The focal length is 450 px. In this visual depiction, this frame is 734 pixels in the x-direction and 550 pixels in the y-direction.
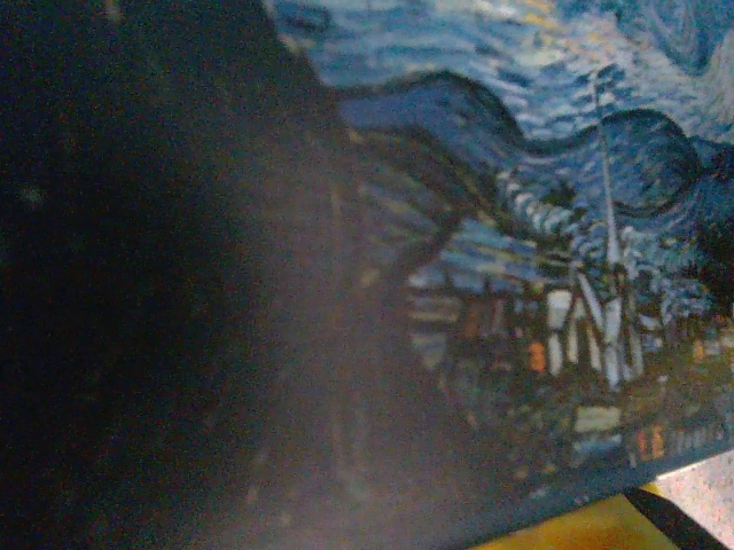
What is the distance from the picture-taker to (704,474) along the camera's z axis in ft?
0.717

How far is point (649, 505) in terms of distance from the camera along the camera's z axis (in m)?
0.059

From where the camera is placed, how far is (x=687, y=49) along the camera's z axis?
0.068 metres

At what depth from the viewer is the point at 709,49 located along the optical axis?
0.072 meters

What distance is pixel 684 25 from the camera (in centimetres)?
6.8

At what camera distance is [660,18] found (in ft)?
0.209

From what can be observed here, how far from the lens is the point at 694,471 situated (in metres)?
0.214

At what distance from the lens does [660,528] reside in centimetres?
5.3
